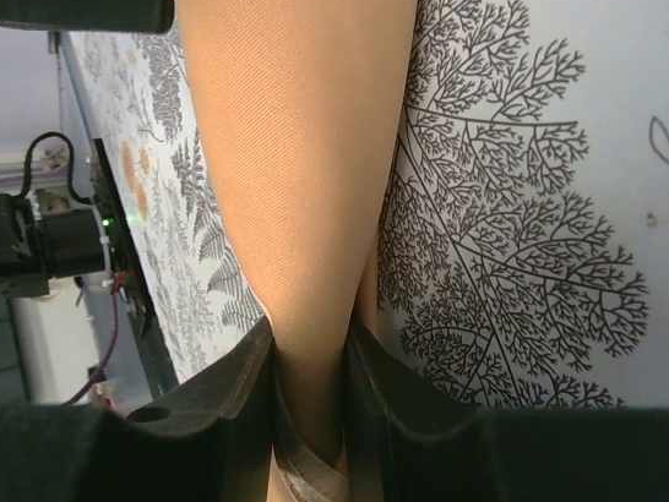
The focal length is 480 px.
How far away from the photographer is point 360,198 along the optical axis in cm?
10.9

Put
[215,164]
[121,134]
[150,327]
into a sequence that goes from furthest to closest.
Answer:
1. [150,327]
2. [121,134]
3. [215,164]

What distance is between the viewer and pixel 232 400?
8.0 centimetres

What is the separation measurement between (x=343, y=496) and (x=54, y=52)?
0.681m

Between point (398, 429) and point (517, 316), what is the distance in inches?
2.04

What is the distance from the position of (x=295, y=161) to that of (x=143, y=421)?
5.9 cm

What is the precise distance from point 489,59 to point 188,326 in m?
0.263

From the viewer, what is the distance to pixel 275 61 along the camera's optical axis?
0.321 ft

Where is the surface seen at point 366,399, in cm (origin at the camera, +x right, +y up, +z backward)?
(0.6, -2.6, -8.5)

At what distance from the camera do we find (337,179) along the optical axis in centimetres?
10.4

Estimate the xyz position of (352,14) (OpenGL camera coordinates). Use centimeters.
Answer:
(0.3, 4.7, -9.7)

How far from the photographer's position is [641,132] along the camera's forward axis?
0.257ft

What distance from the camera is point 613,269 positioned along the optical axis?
0.280 ft

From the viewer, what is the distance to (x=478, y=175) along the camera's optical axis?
0.345ft

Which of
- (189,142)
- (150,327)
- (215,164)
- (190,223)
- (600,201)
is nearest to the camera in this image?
(600,201)

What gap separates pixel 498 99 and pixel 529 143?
0.038 feet

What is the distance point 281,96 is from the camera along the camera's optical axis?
0.100 metres

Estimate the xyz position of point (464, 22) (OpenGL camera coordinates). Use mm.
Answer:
(27, 48, -102)

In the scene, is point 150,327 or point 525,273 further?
point 150,327

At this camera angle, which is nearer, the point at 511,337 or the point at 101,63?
the point at 511,337

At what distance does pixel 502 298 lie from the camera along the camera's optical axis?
4.15 inches

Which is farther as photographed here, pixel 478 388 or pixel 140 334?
pixel 140 334

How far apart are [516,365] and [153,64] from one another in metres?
0.262
